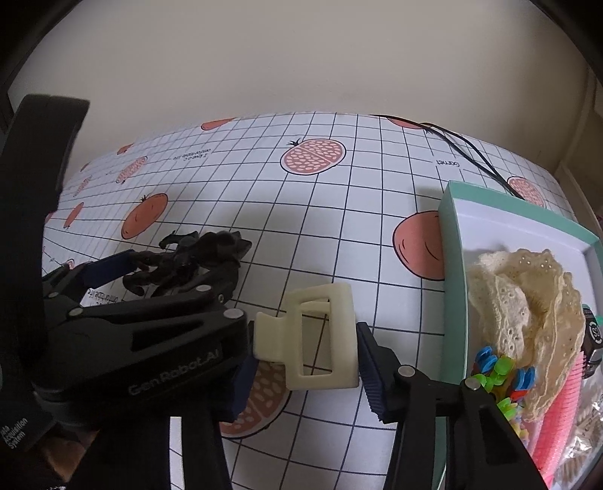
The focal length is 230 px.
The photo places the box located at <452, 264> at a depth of 12 cm.
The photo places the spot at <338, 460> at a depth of 9 cm.
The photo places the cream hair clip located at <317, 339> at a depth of 13 cm.
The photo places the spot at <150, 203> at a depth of 22 cm.
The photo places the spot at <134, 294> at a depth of 15 cm.
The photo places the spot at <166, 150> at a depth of 29 cm.
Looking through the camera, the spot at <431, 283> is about 14 cm away.
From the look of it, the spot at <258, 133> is 26 cm from the camera.
